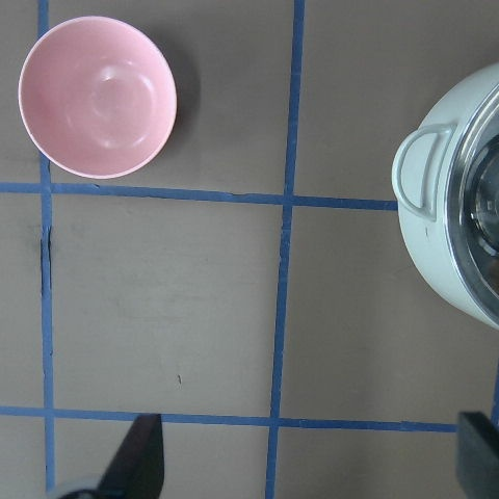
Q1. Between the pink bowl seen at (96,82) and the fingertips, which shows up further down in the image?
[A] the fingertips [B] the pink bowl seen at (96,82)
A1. [A]

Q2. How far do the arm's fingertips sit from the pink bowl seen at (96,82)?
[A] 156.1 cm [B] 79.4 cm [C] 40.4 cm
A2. [C]

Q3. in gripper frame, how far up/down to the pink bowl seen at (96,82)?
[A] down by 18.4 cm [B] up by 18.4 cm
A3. [B]

